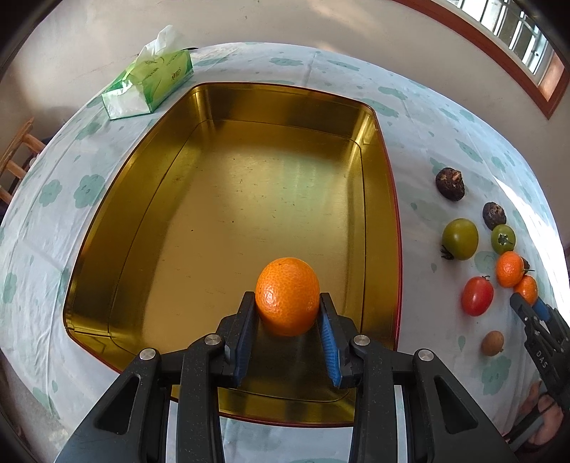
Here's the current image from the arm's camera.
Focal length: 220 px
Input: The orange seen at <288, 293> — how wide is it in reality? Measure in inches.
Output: 1.3 inches
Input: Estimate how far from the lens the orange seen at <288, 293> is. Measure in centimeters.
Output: 10.0 centimeters
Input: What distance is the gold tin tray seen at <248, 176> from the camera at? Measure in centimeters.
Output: 17.5 centimeters
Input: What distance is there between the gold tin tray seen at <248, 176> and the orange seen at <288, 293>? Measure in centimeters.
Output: 11.3 centimeters
